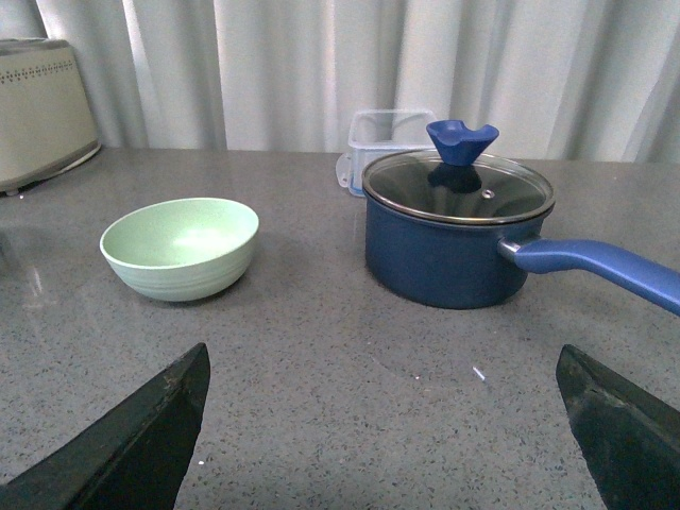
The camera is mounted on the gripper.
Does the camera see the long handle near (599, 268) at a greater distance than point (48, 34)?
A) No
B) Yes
A)

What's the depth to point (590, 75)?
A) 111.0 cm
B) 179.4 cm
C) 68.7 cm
C)

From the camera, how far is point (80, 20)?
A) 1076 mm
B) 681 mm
B)

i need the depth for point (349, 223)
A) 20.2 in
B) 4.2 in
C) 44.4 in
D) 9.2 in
A)

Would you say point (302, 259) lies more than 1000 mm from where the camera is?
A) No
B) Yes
A)

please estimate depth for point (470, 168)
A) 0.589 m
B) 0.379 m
B)

